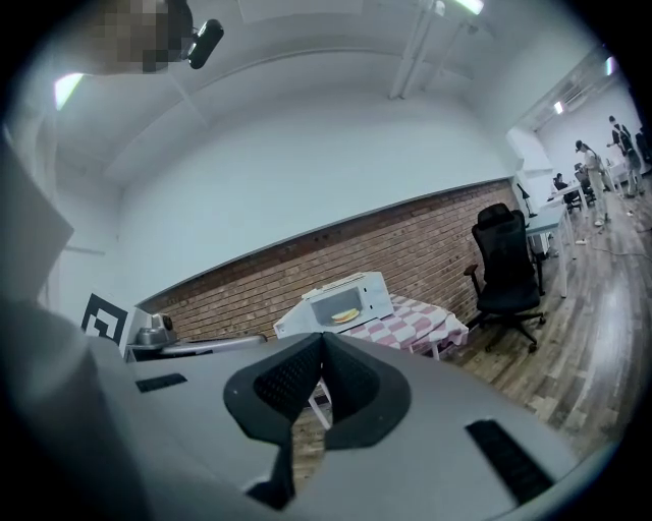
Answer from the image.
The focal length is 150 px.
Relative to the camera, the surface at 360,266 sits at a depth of 1.211 meters.
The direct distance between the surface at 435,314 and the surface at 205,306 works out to 1.693 meters.
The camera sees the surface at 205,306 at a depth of 1.155 meters.
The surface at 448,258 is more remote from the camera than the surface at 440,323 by 0.667 meters.
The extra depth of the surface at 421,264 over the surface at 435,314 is 0.631 meters.
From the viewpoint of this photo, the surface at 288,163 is 1.122 meters away.
